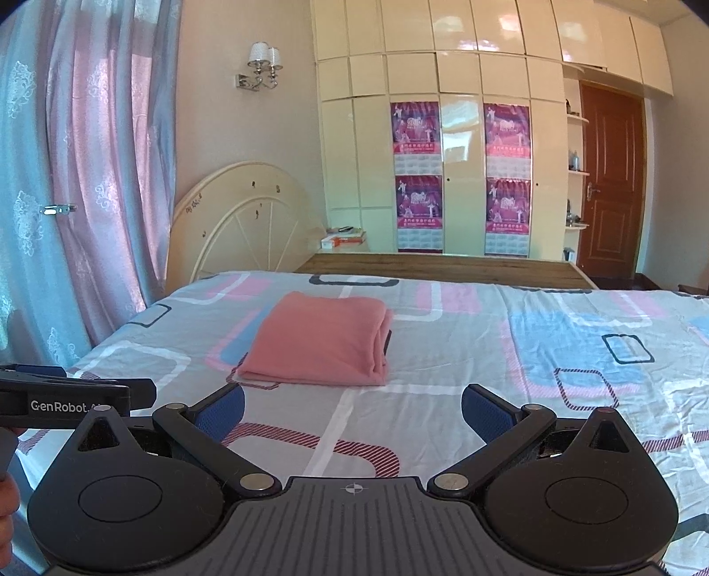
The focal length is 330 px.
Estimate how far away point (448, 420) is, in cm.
42.8
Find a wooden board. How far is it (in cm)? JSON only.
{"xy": [417, 266], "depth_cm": 207.6}
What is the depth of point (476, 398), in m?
0.11
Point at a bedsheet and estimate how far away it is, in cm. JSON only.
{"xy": [567, 351], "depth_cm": 53.0}
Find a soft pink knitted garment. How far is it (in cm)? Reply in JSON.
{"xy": [309, 340], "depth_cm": 58.0}
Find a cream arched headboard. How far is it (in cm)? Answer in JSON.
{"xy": [247, 216], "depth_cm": 157.4}
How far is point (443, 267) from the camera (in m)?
2.04
